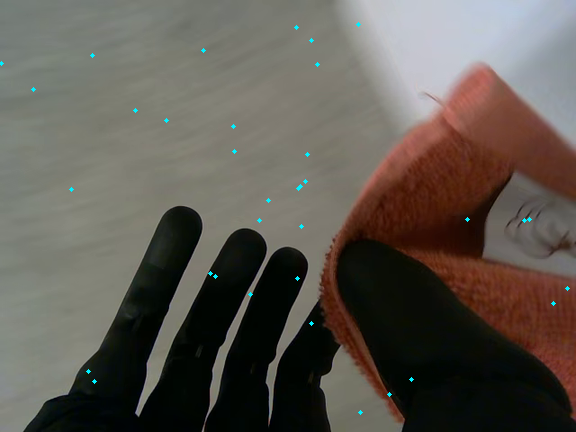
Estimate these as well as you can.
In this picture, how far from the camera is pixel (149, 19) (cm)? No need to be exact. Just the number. 58
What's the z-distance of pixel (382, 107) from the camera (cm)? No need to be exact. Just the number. 61
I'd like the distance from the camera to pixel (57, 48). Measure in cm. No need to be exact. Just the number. 55
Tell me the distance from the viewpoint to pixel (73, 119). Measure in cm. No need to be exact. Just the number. 54
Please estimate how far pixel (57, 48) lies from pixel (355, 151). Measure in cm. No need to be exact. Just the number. 51
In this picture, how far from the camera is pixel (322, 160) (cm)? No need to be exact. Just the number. 60
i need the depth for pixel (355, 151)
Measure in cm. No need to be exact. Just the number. 61
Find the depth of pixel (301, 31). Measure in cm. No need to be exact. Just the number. 62
